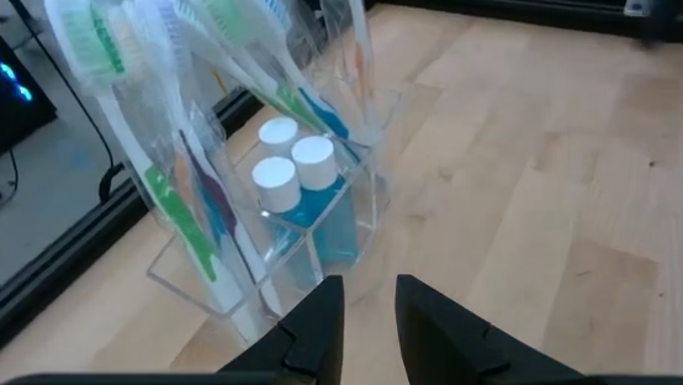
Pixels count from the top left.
[request] How far must the arm move sideways so the gripper is aligned with the slim toothbrush at 102,64 in mm?
[reply] 88 millimeters left
[request] In the approach direction, what's the distance between the fingertips and the slim toothbrush at 102,64 in mm?
[reply] 48 millimeters
